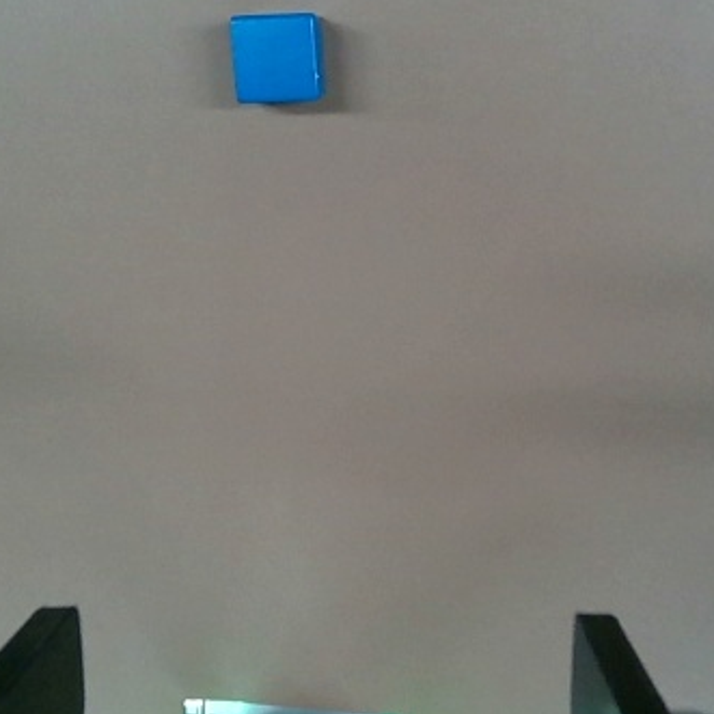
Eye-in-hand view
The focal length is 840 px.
width of the blue block near <279, 46>? No need to be exact. Answer: roughly 52 millimeters
